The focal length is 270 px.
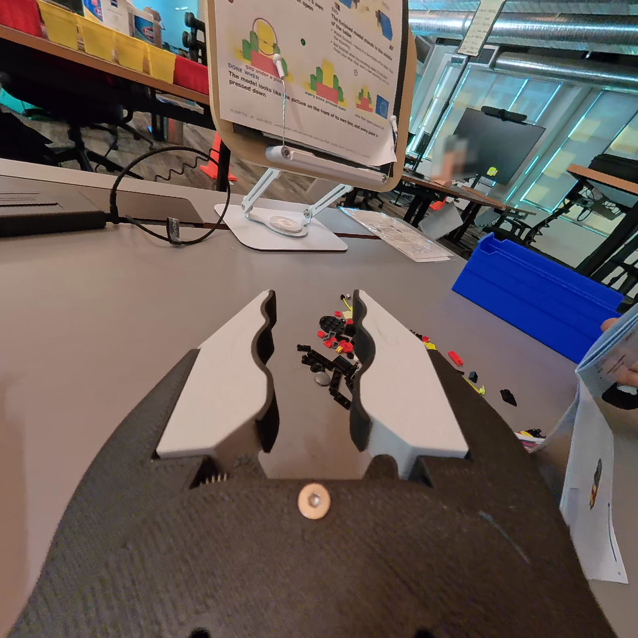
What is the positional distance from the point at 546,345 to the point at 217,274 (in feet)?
1.866

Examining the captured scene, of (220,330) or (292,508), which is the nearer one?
(292,508)

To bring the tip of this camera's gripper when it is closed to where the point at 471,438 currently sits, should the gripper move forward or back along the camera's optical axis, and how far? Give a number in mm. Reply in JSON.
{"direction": "back", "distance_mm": 87}

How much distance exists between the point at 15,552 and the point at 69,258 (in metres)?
0.254

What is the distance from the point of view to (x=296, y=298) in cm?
34.7

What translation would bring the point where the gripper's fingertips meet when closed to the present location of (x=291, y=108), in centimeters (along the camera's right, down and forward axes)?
(-3.3, -23.7, 16.7)

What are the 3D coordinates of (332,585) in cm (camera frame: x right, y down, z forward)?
(0.2, 4.0, 4.1)

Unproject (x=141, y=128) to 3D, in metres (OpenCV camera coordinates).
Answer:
(-2.250, -2.410, 3.391)

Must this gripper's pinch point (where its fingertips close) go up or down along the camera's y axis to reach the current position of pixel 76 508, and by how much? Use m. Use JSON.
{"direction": "down", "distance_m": 0.052}

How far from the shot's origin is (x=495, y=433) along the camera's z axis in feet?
0.218

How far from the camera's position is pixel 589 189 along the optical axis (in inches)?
57.15

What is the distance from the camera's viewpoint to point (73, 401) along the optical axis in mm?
174

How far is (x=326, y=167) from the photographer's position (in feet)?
1.181

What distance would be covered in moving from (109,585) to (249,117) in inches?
14.41

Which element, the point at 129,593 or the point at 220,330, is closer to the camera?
the point at 129,593

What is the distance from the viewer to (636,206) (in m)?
1.205

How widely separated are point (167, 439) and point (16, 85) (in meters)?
2.296

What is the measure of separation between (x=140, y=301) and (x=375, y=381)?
26.2cm

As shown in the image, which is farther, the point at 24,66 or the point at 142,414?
the point at 24,66

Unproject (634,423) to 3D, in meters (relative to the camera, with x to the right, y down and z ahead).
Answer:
(0.444, 0.146, 0.376)

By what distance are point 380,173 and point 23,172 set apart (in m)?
0.512

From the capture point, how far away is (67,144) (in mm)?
2223

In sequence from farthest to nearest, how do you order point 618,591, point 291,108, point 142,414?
point 291,108, point 618,591, point 142,414

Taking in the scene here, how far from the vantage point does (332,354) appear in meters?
0.289

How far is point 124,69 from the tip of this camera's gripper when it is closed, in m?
1.552

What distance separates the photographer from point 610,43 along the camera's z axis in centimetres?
356.6

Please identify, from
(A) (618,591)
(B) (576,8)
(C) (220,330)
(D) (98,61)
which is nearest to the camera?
(C) (220,330)
